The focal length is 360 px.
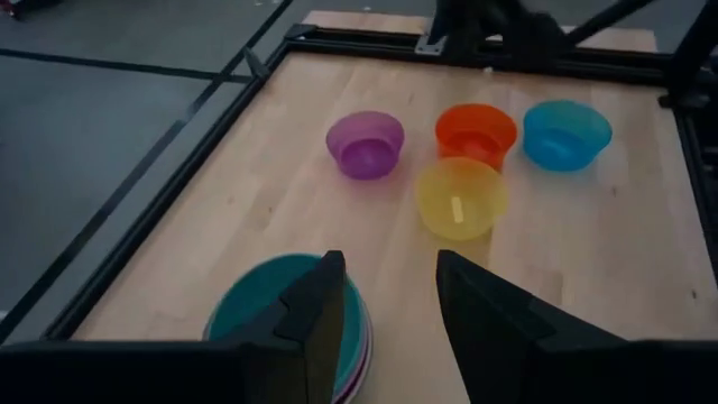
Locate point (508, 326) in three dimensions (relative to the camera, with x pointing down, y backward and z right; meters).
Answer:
(0.022, -0.066, 0.027)

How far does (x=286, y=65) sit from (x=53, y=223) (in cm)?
147.4

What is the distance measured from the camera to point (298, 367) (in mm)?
53

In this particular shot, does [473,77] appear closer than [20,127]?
Yes

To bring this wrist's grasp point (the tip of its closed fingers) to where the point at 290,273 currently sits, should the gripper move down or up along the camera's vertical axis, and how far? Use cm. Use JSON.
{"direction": "down", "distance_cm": 5.2}

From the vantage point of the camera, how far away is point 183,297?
18.28 inches

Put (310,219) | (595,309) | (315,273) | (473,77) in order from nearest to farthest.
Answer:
1. (315,273)
2. (595,309)
3. (310,219)
4. (473,77)

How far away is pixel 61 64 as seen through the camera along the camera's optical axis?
240.0 centimetres

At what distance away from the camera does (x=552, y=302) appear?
417 mm

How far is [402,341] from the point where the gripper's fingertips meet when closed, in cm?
32.8

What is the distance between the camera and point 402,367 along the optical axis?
0.39 metres

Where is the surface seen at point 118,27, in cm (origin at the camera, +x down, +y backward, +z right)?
(-130.7, -264.0, -178.7)

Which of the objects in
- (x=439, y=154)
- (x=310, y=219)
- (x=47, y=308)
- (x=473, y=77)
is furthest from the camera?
(x=47, y=308)

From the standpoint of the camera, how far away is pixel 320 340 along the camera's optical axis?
68 millimetres

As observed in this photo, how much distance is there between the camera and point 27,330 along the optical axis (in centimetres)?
127.6

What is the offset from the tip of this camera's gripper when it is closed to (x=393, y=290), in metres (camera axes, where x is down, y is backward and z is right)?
(0.085, -0.335, 0.029)

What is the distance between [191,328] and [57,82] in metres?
2.67

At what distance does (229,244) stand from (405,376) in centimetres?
29.2

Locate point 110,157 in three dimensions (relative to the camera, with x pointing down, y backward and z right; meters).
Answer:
(-0.237, -1.789, -1.248)

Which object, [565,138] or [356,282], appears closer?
[356,282]

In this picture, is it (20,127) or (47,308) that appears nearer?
(47,308)

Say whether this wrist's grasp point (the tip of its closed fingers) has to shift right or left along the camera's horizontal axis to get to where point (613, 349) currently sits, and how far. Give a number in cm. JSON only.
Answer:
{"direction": "right", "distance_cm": 2.0}

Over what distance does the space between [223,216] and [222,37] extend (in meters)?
2.30

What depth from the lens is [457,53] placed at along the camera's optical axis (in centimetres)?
69.9

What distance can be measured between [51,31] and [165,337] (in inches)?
134.65

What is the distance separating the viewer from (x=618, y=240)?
0.45 m

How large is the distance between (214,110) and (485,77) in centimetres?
163.5
